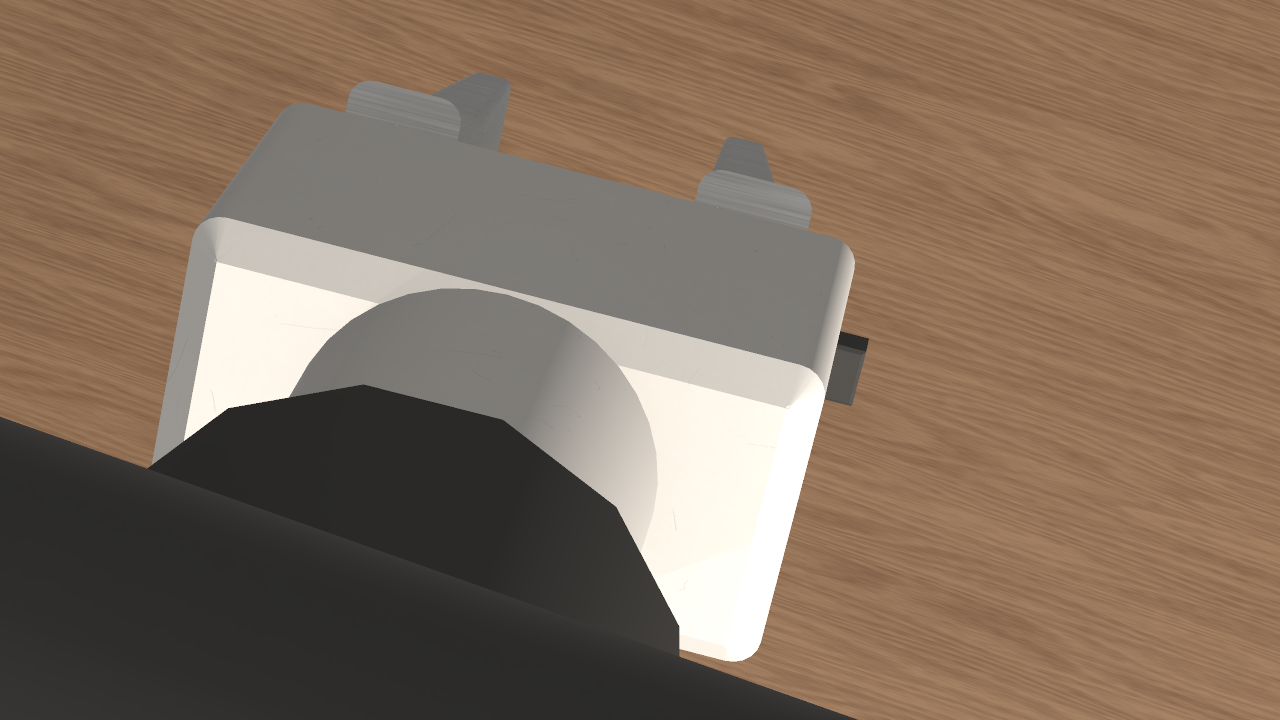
[request] How much extra distance from the camera does pixel (x=688, y=193) have compared with pixel (x=341, y=277) in cm?
[reply] 108.9 centimeters
[request] Find the depth of pixel (x=684, y=185). [cm]
[reply] 154.4 centimeters
[request] Estimate depth: pixel (x=665, y=401). [cm]
[reply] 45.3 centimeters
[request] Depth-wise, which is further back, pixel (x=1259, y=646) or pixel (x=239, y=368)?
[reply] pixel (x=1259, y=646)
[request] How far away from the viewer does pixel (x=727, y=624) sit in cm?
[reply] 46.4 centimeters
[request] Q: distance between pixel (x=727, y=624) and pixel (x=665, y=401) in cm?
[reply] 3.2 centimeters
[request] I need the actual distance from pixel (x=239, y=368) to pixel (x=1259, y=646), not the on-screen one. [cm]
[reply] 111.9 centimeters
